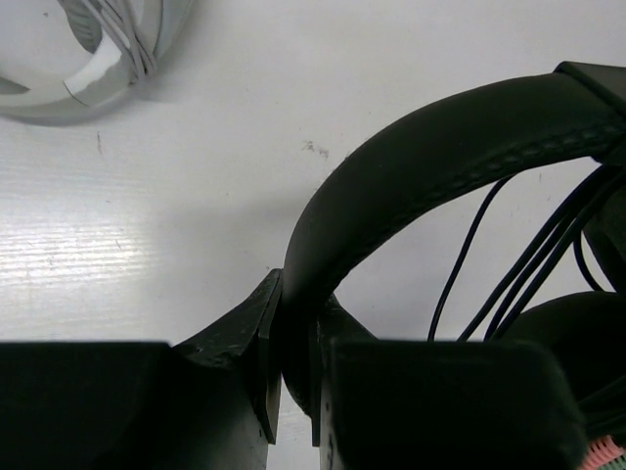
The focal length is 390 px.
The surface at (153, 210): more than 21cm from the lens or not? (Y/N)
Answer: Y.
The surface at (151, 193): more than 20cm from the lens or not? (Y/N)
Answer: Y.
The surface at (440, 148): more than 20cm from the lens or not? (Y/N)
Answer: N.
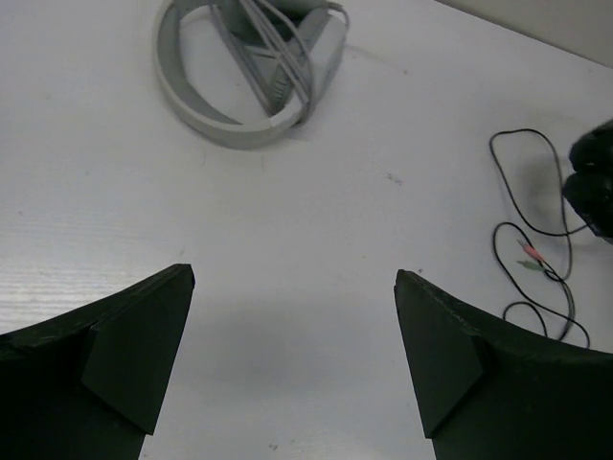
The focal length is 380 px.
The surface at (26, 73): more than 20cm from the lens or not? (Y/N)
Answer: Y.
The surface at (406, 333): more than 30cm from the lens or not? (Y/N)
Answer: N.
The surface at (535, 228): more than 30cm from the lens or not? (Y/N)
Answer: Y.
